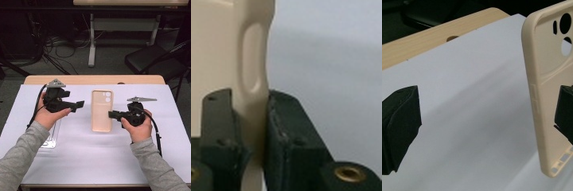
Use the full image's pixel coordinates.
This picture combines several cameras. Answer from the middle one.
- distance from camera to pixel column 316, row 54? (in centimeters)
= 29
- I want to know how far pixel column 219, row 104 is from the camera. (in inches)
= 3
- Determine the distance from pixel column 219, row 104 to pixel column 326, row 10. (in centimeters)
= 26
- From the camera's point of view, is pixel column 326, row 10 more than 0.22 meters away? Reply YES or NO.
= YES.
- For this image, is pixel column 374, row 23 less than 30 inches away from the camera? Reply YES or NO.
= YES.
